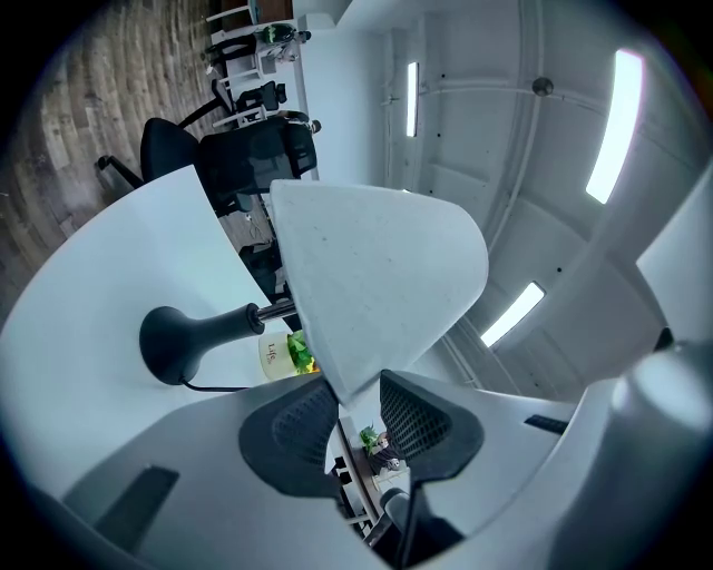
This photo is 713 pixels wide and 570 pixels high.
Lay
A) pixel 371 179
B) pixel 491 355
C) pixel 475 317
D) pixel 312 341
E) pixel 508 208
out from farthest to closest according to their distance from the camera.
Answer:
pixel 371 179
pixel 475 317
pixel 491 355
pixel 508 208
pixel 312 341

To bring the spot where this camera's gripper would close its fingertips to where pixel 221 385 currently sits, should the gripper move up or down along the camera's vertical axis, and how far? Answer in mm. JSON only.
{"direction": "down", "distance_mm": 111}

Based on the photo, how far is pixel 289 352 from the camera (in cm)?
38.9

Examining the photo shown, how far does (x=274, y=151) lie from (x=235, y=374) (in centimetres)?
116.9

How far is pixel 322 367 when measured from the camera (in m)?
0.094

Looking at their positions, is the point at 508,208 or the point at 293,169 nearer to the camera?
the point at 293,169

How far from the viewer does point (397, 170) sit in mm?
3289

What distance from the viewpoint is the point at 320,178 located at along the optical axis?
3.265m

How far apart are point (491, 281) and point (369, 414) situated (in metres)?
2.988

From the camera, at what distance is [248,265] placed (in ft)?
3.866

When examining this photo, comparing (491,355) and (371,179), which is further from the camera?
(371,179)

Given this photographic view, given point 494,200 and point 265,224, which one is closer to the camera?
point 494,200

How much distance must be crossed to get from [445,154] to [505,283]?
239.5cm

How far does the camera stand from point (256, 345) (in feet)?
1.265

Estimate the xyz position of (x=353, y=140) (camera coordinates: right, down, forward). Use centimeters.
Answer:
(-10.2, -304.8, 285.2)

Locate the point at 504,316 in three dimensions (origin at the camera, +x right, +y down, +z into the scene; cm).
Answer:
(174.9, 35.0, 165.3)

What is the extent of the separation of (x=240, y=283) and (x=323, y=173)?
375.6cm

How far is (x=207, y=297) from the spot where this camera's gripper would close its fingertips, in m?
0.328

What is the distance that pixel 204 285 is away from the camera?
0.254 metres

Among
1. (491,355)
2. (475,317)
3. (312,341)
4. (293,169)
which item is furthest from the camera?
(475,317)

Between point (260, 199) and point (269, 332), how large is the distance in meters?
3.784

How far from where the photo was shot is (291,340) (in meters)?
0.404

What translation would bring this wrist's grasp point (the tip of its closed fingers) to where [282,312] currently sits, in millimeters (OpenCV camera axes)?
(-89, -27, 61)

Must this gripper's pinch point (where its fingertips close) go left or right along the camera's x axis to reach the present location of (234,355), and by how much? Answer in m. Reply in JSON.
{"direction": "left", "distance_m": 0.258}

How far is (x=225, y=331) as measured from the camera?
0.498ft

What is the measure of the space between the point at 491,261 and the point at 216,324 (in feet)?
10.516

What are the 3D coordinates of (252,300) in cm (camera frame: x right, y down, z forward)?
(-31.2, 3.6, 44.9)
